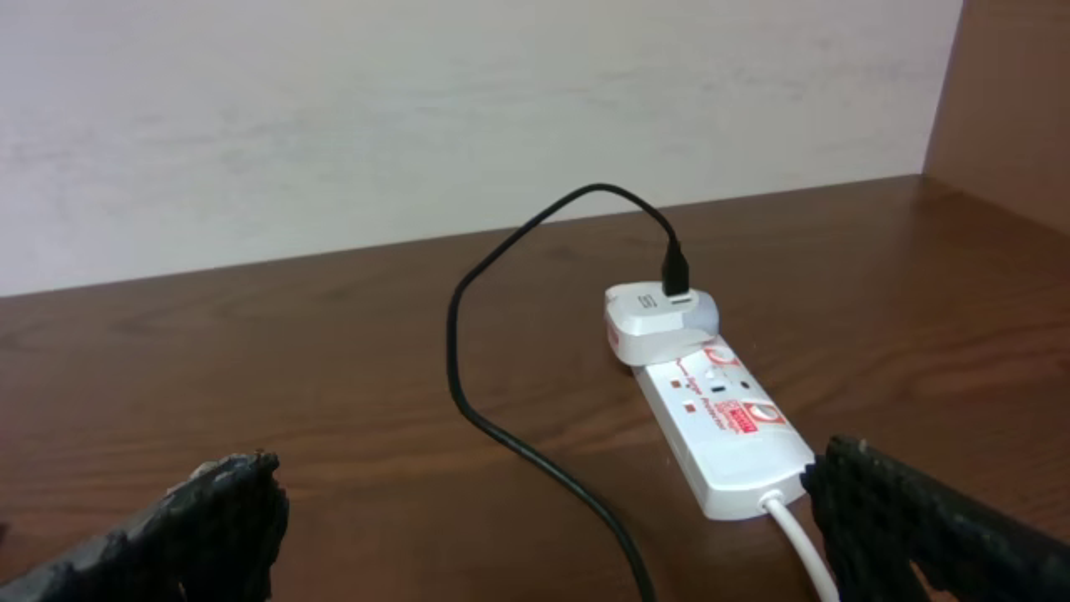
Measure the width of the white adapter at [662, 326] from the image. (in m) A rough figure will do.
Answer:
Around 0.04 m
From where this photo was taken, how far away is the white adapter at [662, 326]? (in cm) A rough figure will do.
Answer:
Around 33 cm
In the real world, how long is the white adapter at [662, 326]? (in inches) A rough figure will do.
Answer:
Around 3 in
